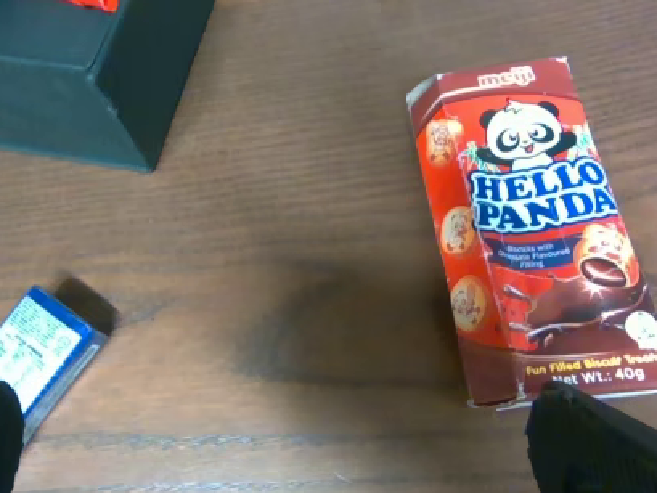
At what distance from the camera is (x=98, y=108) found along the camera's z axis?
0.212 m

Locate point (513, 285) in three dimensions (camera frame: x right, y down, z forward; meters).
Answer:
(0.069, 0.014, 0.205)

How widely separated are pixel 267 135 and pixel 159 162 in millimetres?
60

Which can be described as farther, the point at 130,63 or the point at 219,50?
the point at 219,50

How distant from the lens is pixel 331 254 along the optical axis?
0.253 meters

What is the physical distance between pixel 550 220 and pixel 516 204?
1.4 cm

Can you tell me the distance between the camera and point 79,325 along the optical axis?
21.7 cm

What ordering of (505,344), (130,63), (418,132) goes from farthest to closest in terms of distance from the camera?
(418,132) > (130,63) > (505,344)

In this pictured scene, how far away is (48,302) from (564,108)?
237 millimetres

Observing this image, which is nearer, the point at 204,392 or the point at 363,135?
the point at 204,392

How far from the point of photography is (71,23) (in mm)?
305

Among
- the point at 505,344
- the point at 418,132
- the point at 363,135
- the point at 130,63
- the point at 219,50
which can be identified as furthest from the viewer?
the point at 219,50

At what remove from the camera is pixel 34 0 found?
312mm

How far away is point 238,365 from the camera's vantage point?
23.4 centimetres

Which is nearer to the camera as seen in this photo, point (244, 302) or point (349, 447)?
point (349, 447)

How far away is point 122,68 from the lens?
0.700 ft

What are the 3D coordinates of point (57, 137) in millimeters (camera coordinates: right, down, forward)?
(-138, -56, 250)

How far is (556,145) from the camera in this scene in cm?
22.1

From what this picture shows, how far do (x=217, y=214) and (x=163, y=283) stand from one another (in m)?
0.044

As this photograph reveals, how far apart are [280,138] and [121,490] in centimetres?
18.3

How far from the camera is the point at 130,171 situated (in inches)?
10.60

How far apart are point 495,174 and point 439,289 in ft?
0.193

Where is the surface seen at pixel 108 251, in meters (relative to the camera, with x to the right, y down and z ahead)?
(-0.111, 0.003, 0.253)
